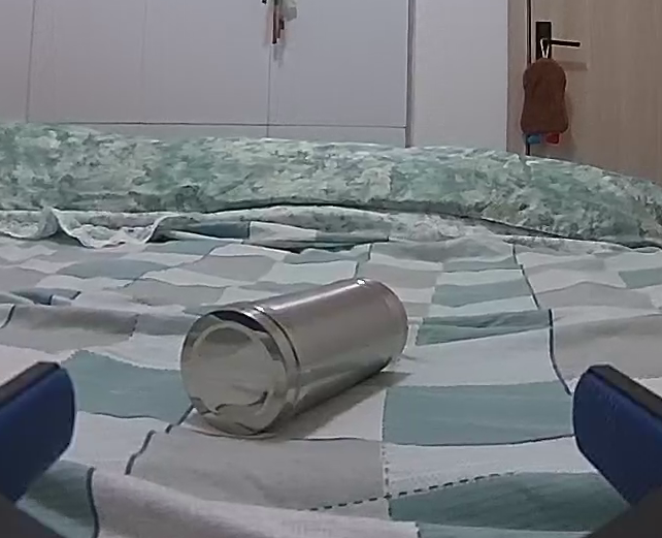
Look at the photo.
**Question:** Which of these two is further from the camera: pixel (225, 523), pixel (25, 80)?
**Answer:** Pixel (25, 80).

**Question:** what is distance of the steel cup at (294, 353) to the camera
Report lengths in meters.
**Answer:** 0.36 m.

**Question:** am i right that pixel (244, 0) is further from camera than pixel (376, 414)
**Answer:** Yes.

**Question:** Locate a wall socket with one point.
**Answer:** I can't tell, because I don't see any wall socket.

